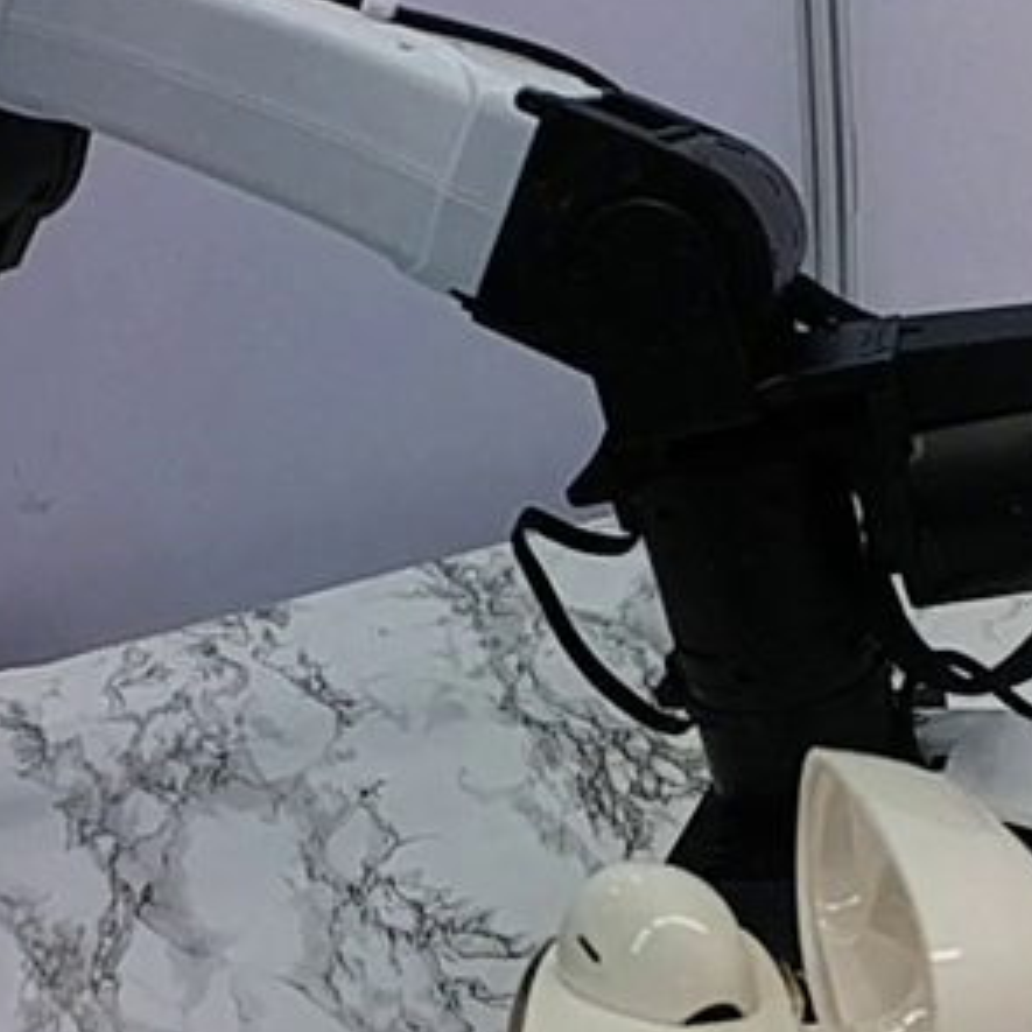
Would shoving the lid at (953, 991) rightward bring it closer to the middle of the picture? No.
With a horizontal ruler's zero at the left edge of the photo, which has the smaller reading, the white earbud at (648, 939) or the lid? The white earbud.
